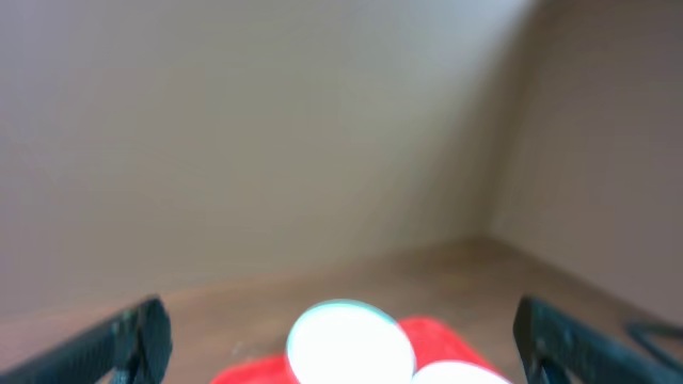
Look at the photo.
What's the front-to-back distance from the point at (245,322) to the point at (480,197), relative to the camera in cm?
Approximately 44.0 centimetres.

Please report the distance between the lens and the point at (143,255). Measure in cm.
57.7 centimetres.

What's the depth to the point at (245,349) in cm?
The point at (245,349) sits about 54.0 centimetres away.

By what amount is the point at (481,200) deeper than the point at (48,328) in cm?
51.6 centimetres farther.

Work out how far the point at (141,150) is from the camera's viewpoint. Measure in cm.
I'd estimate 52.9 centimetres.

Roughly how far is the point at (245,349) from the point at (141,150) in the actual scene in cm?
They're about 34.8 centimetres apart.

